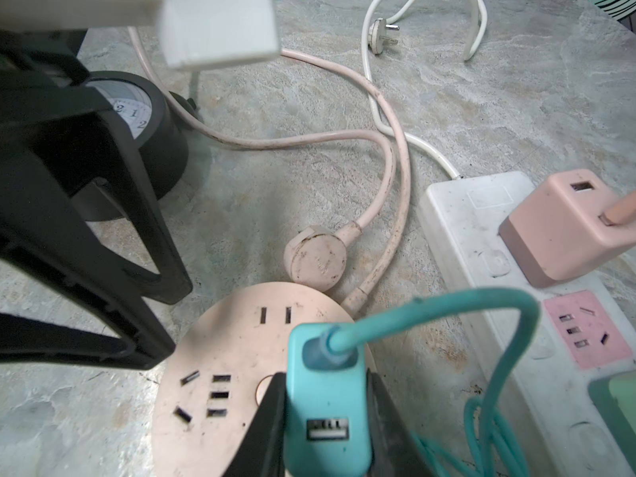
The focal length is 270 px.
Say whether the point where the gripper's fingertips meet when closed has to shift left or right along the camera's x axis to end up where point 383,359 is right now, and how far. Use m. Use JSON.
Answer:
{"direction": "right", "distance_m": 0.037}

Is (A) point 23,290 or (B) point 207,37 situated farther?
(A) point 23,290

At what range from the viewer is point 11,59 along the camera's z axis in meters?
0.080

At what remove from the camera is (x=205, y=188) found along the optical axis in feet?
0.693

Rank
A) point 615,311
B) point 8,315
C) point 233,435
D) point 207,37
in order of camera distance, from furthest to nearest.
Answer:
point 615,311 > point 233,435 > point 8,315 > point 207,37

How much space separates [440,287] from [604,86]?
33.8cm

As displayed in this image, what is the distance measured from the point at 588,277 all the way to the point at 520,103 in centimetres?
20.6

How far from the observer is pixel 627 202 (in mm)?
103

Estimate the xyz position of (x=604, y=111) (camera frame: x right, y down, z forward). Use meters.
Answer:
(0.305, -0.127, 0.274)

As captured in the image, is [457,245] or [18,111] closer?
[18,111]

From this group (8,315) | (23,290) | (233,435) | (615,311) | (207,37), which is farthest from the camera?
(23,290)

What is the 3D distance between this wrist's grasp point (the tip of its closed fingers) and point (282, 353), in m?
0.040

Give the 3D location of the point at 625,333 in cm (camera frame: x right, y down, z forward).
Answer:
(16.3, 4.7, 13.7)

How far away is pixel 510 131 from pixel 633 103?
16.9 cm

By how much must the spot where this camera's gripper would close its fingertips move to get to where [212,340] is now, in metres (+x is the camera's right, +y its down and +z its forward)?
(-0.053, -0.003, 0.037)

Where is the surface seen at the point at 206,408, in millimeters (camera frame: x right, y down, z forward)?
(-49, 69, 119)

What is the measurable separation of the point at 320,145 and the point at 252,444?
0.697ft

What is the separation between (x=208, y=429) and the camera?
11.6 cm

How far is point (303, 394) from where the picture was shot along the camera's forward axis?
7.8cm

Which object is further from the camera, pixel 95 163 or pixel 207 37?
pixel 95 163

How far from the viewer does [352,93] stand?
26.9 cm

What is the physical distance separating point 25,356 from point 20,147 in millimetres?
61

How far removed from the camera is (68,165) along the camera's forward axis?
104 mm

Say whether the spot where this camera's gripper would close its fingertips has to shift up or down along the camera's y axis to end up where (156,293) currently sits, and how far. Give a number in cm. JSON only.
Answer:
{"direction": "up", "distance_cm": 2.4}

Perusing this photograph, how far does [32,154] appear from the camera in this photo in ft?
0.224

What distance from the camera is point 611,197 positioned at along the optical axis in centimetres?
11.8
